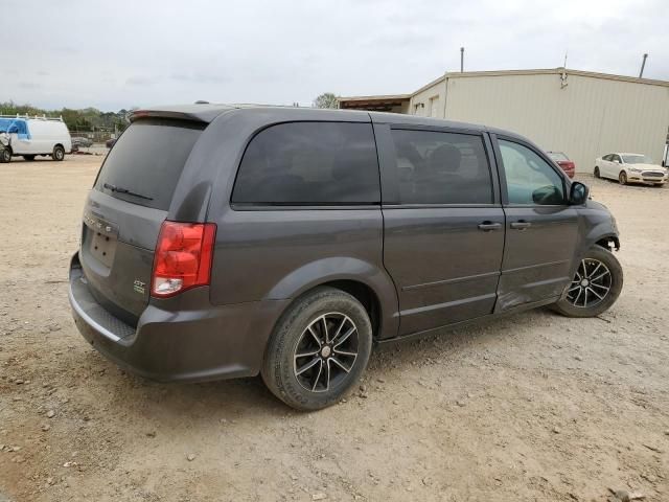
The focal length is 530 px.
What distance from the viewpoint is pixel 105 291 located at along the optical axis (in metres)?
3.04

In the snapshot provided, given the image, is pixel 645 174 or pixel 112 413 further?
pixel 645 174

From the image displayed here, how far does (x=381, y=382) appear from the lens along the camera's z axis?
3.62 meters

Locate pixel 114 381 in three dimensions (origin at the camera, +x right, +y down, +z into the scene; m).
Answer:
(-1.43, 0.85, 3.45)

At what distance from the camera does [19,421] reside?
2.96 m

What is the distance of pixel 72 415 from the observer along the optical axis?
3.05 meters

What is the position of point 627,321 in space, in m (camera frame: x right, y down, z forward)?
(2.75, 0.66, 4.98)

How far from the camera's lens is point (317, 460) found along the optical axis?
2.75 meters

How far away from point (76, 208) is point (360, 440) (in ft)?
33.3

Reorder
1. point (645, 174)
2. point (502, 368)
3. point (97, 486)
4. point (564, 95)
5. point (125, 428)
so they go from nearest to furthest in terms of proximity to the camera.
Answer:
1. point (97, 486)
2. point (125, 428)
3. point (502, 368)
4. point (645, 174)
5. point (564, 95)

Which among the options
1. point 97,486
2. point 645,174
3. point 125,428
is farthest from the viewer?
point 645,174

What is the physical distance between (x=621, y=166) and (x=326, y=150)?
79.3 feet

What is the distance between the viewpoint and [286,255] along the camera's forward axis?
2.86 metres

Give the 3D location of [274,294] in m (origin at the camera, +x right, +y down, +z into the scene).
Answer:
(-0.32, 0.23, 2.84)

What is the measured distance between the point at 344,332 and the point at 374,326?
0.28m

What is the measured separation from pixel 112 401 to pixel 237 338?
105 centimetres

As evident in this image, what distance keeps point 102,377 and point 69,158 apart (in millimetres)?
29434

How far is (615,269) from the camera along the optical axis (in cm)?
502

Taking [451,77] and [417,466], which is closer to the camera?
[417,466]

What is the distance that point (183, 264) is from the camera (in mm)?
2592

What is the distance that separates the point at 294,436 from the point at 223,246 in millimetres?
1146

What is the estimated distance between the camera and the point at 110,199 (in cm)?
317

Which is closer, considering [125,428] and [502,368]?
[125,428]
